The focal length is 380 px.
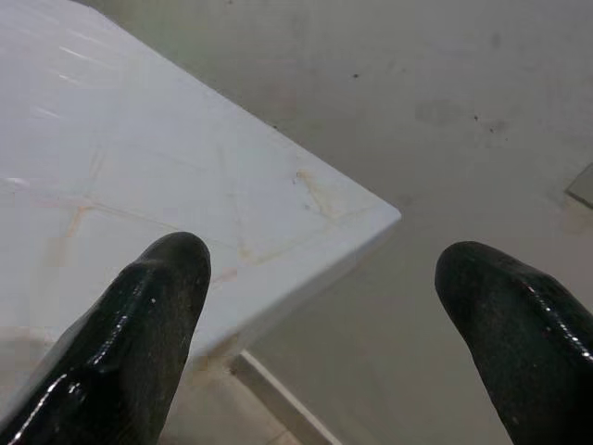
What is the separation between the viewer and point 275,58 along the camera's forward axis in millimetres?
833

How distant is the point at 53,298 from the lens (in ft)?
0.55

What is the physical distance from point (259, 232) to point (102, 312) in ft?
0.85

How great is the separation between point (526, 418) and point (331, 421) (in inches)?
36.81

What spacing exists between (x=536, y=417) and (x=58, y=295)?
185mm

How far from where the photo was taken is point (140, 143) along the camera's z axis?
356 mm

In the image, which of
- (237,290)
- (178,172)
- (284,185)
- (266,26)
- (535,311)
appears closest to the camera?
(535,311)

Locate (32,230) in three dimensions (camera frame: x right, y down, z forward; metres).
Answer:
(-0.149, 0.004, 0.206)

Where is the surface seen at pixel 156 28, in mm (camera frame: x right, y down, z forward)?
(-374, -495, 951)

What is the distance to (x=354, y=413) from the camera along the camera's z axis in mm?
866

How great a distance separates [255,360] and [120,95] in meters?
0.74

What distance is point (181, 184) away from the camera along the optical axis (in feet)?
1.07

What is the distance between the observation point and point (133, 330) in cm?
6.2

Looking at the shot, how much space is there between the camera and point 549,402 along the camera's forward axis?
64 mm

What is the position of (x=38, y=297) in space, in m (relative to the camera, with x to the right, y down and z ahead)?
(-0.117, 0.033, 0.165)

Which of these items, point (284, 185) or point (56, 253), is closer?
point (56, 253)

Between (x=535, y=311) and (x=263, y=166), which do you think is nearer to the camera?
(x=535, y=311)

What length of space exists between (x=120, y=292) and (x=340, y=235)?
0.33 metres

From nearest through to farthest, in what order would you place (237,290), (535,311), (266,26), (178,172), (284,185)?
(535,311), (237,290), (178,172), (284,185), (266,26)

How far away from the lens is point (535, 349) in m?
0.07

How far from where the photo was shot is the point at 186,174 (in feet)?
1.13

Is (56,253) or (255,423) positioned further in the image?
(255,423)

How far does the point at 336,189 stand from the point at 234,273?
0.889 ft
